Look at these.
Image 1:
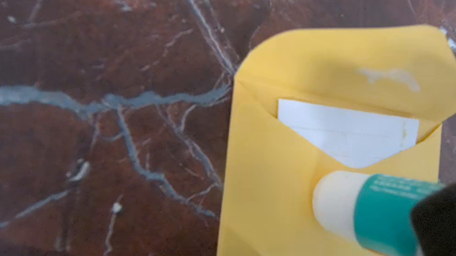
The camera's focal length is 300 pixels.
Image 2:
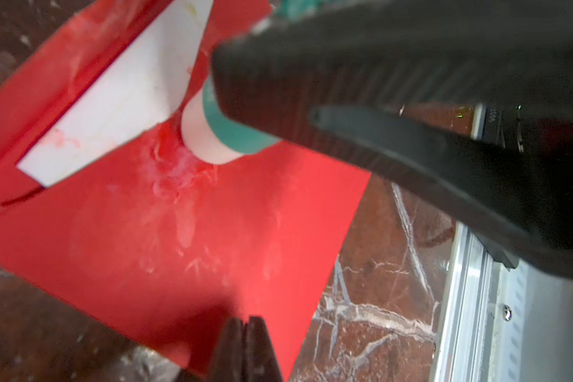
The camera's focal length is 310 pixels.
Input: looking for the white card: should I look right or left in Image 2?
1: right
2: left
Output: 2
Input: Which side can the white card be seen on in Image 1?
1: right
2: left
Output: 1
